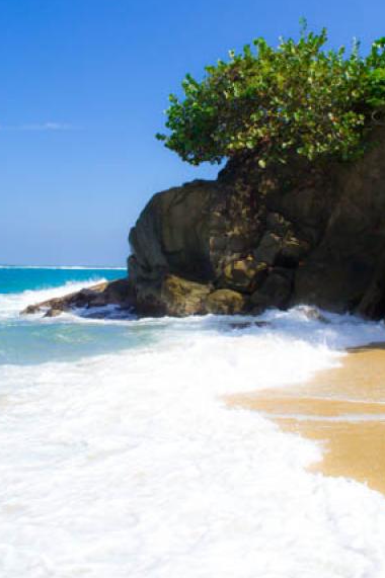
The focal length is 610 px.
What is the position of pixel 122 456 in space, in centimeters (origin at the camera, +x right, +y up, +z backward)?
(-49, -116, -436)

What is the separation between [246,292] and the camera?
1607 cm

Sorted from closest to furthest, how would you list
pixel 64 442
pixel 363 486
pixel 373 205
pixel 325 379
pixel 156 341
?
pixel 363 486 → pixel 64 442 → pixel 325 379 → pixel 156 341 → pixel 373 205

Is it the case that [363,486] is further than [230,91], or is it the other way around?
[230,91]

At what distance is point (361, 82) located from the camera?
48.4 ft

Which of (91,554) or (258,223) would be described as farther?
(258,223)

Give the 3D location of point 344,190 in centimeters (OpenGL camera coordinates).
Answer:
(385, 248, -1526)

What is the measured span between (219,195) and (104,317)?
528 centimetres

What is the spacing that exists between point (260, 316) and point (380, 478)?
1131 cm

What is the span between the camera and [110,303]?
813 inches

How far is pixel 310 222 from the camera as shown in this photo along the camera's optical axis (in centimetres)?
1599

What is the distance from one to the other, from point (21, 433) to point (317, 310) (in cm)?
1069

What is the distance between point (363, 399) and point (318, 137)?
9877 mm

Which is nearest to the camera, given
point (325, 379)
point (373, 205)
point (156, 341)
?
point (325, 379)

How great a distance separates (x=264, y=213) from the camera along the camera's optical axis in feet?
54.0

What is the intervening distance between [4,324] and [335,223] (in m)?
9.31

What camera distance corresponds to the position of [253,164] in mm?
16820

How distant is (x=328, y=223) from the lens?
1553cm

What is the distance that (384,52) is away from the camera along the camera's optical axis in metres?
15.5

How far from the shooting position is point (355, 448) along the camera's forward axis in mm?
4474

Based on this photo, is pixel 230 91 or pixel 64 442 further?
pixel 230 91

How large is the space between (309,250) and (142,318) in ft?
17.3

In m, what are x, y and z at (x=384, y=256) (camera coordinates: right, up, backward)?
(4.62, 0.78, -14.61)
